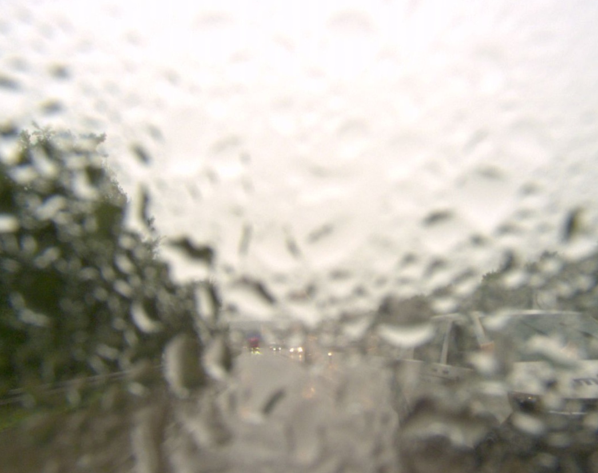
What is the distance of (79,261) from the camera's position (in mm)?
25131

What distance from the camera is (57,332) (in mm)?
21735

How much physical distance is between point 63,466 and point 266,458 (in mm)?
2859

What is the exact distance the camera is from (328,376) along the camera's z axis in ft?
77.5

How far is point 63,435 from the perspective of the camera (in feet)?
31.9

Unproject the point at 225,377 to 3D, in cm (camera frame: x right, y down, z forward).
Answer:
(-379, 711, 2534)

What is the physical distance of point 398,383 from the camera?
821cm

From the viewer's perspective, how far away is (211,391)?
18403 millimetres

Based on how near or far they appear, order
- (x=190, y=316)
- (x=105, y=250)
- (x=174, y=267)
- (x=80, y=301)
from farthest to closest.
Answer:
(x=190, y=316)
(x=174, y=267)
(x=80, y=301)
(x=105, y=250)

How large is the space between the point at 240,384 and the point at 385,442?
14.4m

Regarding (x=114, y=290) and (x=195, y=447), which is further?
(x=114, y=290)

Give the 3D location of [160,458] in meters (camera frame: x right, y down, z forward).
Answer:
(-2.13, 3.35, 7.37)

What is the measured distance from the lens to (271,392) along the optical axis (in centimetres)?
1714

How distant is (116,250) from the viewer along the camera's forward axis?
26.5 m

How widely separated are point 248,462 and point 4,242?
16.8 m

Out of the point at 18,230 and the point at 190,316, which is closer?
the point at 18,230

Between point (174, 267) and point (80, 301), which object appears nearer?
point (80, 301)

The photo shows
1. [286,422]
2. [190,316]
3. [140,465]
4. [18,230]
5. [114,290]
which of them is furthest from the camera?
[190,316]

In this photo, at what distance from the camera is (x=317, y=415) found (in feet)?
37.2

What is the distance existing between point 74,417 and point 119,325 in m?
21.1

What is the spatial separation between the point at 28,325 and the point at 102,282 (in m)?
9.34

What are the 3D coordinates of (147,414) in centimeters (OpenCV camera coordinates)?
(-387, 443, 1237)

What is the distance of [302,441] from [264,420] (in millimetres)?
2876
